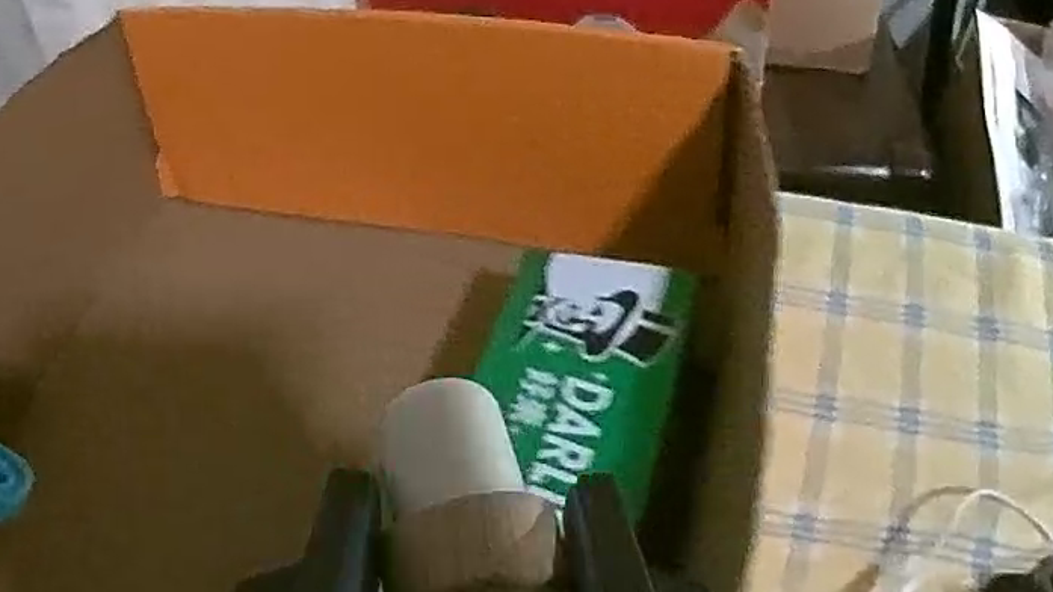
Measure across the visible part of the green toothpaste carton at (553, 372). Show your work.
True size ≈ 5.5 cm
Edges: (479, 355), (674, 400)
Size in pixels = √((674 − 479)² + (400 − 355)²) = 200 px
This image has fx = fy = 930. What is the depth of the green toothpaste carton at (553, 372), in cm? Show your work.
Distance from the camera = focal length × true size / size in pixels = 930 × 5.5 / 200 = 25.6 cm
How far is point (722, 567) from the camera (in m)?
0.168
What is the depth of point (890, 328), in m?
0.304
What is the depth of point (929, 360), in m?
0.292
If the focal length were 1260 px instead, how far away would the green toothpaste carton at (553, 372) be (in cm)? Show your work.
Distance from the camera = focal length × true size / size in pixels = 1260 × 5.5 / 200 = 34.6 cm
